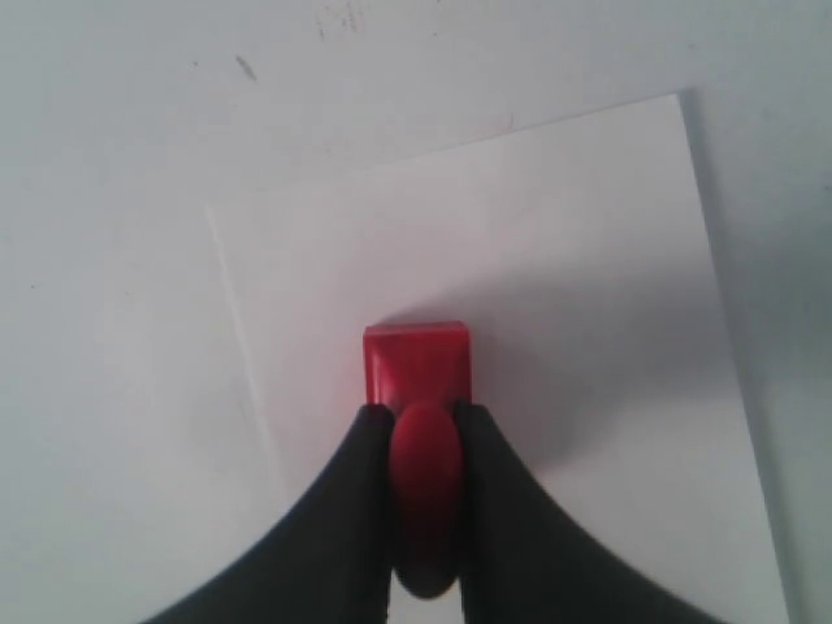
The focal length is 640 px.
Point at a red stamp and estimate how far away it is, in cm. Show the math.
Position in the image: (416, 364)
Edges: (365, 368), (470, 364)
Span in pixels = sqrt((470 - 365)**2 + (368 - 364)**2) = 105 px
Real span ~ 1.9 cm
Depth = focal length * real span / span in pixels = 640 * 1.9 / 105 = 11.6 cm
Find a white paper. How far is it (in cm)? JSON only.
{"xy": [585, 260], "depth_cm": 13.0}
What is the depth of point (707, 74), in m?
0.127
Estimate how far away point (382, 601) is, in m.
0.100
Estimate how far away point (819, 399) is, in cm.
13.3
